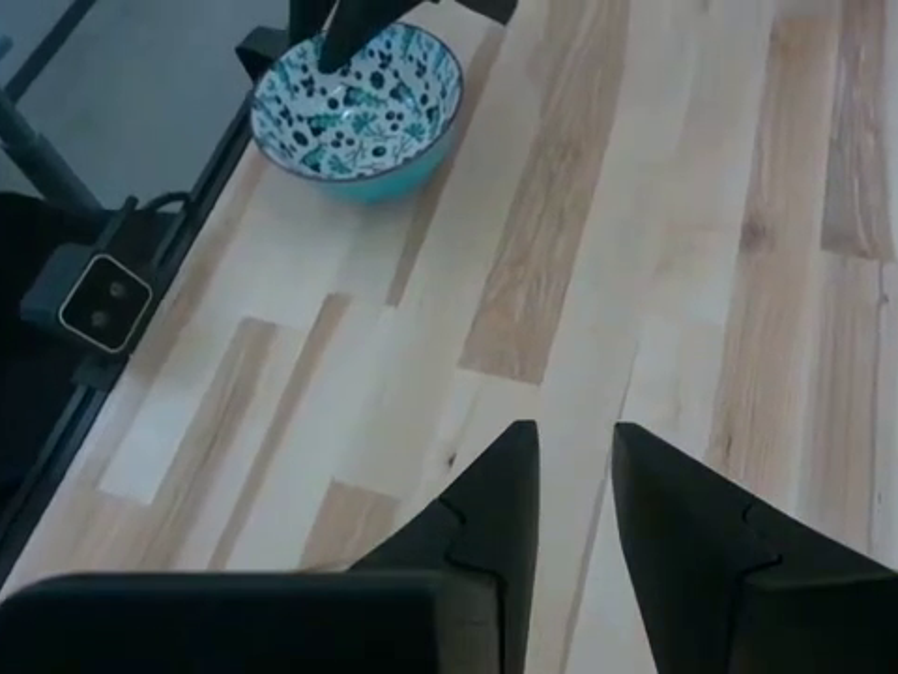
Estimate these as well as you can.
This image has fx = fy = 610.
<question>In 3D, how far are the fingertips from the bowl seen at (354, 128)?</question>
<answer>~33.0 centimetres</answer>
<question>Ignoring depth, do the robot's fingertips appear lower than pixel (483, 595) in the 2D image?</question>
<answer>no</answer>
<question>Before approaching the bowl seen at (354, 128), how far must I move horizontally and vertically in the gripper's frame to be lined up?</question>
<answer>left 11.4 centimetres, up 4.8 centimetres</answer>
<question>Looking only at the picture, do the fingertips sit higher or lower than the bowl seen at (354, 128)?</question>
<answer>lower</answer>
